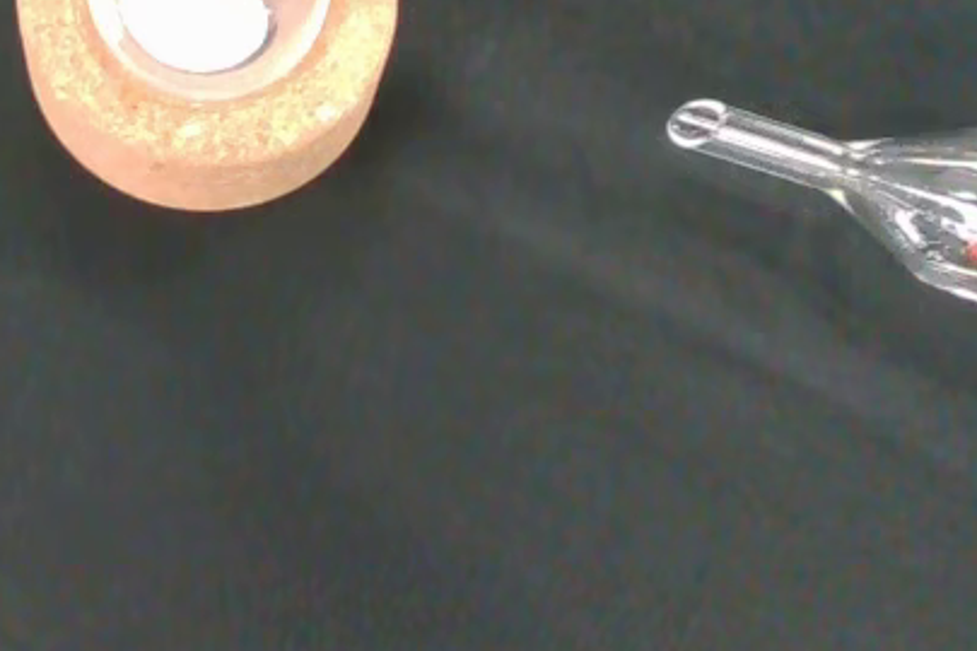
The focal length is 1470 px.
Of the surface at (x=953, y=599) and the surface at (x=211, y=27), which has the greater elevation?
The surface at (x=211, y=27)

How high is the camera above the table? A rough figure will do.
301 mm

